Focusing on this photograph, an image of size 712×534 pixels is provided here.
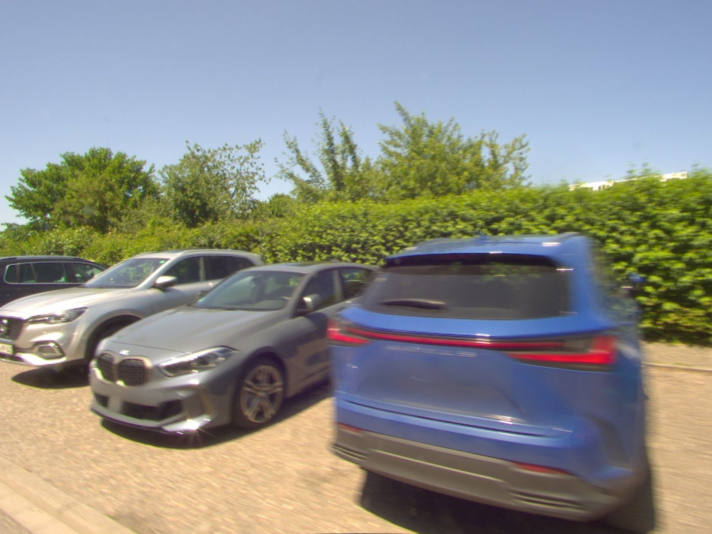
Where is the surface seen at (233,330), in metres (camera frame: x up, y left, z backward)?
(-0.55, 1.10, -3.91)

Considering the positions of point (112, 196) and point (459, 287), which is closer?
point (459, 287)

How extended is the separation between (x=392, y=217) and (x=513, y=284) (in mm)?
6818

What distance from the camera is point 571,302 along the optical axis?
212cm

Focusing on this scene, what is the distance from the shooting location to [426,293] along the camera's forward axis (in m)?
2.45

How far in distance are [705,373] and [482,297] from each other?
462 cm

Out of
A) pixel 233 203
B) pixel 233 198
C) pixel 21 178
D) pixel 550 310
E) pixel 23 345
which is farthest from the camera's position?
pixel 21 178

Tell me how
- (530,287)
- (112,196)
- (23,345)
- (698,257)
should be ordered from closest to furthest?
1. (530,287)
2. (23,345)
3. (698,257)
4. (112,196)

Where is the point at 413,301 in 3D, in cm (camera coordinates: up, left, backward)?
(-20, -35, -267)

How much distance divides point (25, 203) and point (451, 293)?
3805 centimetres

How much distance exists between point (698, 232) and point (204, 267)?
24.7ft

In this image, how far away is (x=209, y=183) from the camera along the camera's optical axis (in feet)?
76.5

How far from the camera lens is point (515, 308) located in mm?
2680

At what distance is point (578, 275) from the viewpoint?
7.54 feet

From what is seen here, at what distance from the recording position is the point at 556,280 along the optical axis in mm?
2244

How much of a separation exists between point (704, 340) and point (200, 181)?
22287 mm

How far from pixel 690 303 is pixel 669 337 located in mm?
594

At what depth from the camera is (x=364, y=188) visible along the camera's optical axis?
38.3 ft

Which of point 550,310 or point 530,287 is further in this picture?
point 530,287

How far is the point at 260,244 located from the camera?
1111cm

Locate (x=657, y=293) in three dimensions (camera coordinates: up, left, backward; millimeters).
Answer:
(-375, -4506, -6504)

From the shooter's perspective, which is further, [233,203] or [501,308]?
[233,203]

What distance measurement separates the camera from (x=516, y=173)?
12.0 meters
